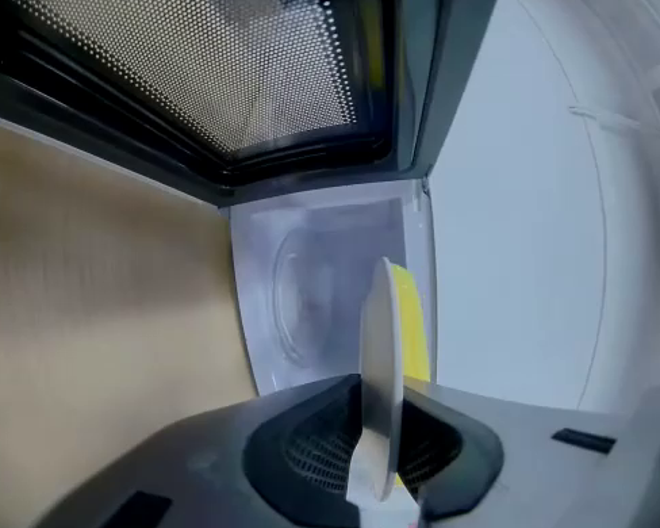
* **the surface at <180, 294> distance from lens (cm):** 16.6
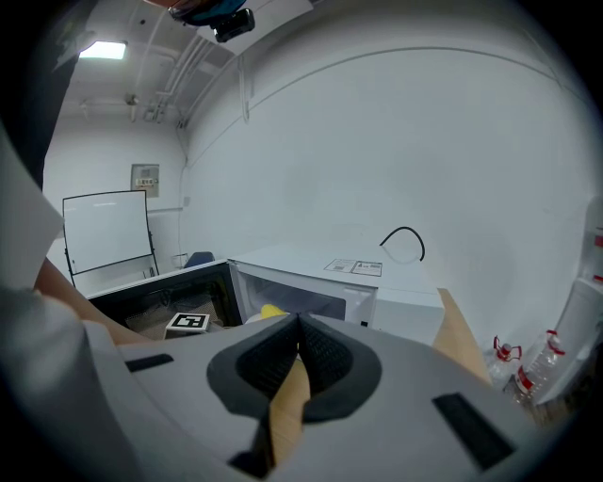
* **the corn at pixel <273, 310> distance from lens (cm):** 31.5
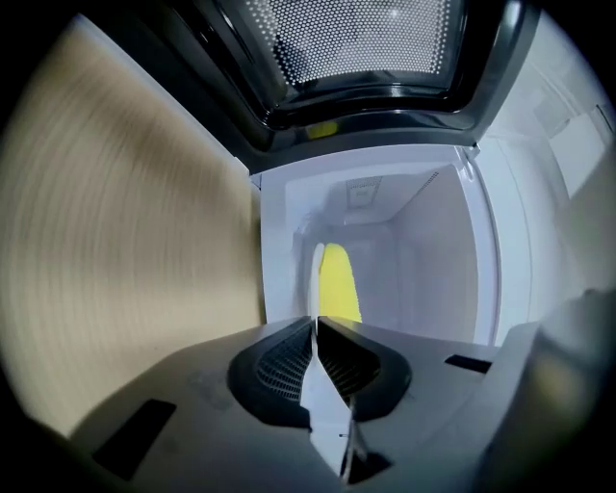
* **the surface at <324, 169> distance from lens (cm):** 12.3
